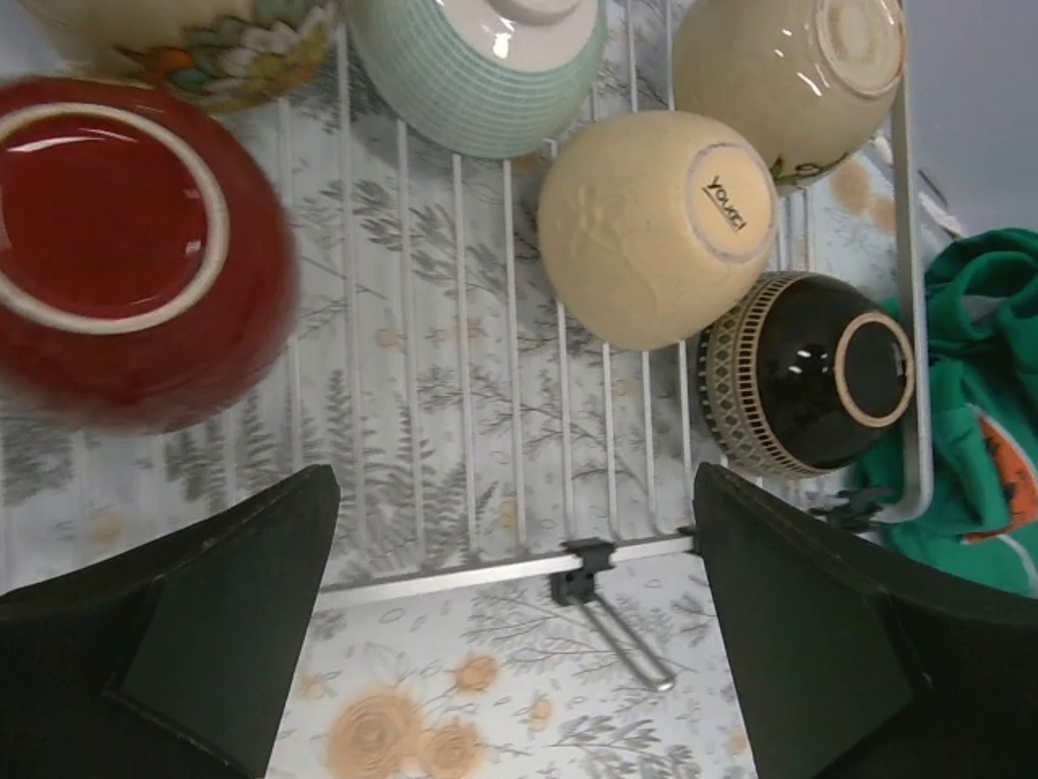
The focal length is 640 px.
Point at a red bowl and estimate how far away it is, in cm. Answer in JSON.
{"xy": [122, 245], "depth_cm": 16.4}
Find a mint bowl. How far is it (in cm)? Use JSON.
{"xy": [479, 64], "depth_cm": 23.4}
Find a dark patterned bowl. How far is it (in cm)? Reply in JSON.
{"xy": [803, 370], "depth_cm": 28.6}
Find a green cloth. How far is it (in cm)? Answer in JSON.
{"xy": [973, 422], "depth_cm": 36.7}
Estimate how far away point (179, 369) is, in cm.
18.0
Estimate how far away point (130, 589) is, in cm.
7.6
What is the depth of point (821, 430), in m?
0.288
